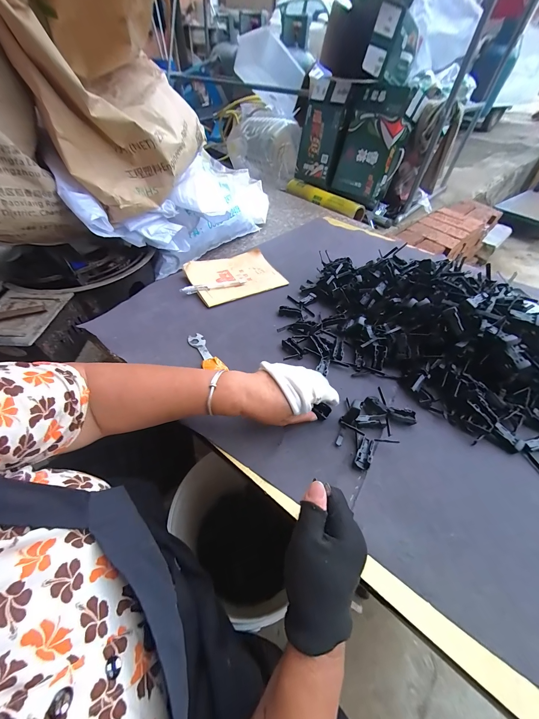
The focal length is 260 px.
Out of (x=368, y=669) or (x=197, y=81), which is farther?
(x=197, y=81)

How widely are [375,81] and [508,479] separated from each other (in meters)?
1.33

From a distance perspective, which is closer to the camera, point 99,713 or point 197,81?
point 99,713

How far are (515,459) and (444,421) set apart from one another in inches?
3.88

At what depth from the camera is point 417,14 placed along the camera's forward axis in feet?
3.40

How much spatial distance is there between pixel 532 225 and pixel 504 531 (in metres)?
2.62

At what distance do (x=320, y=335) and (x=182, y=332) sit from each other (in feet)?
0.85

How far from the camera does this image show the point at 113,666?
7.45 inches

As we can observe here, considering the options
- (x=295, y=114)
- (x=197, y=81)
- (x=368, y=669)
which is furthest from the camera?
(x=197, y=81)

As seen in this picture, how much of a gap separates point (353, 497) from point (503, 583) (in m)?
0.17

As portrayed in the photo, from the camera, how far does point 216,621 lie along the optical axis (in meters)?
0.31

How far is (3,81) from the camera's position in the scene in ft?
1.32

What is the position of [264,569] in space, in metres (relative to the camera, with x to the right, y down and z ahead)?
(-0.011, 0.461, 0.579)

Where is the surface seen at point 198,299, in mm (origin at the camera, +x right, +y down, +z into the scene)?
(-154, -130, 571)

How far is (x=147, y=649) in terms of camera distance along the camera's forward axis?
0.21 metres

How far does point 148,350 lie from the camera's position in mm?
465

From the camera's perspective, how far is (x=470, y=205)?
1.49 meters

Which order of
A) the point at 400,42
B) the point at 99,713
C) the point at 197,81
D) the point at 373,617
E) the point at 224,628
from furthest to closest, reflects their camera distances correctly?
the point at 197,81 > the point at 400,42 > the point at 373,617 > the point at 224,628 > the point at 99,713

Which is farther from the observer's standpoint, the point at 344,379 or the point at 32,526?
the point at 344,379

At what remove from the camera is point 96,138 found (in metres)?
0.46

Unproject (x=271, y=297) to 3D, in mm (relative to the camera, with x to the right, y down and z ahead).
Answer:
(6, -141, 601)

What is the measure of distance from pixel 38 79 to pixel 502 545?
90.2 centimetres

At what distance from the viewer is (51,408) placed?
0.803 ft
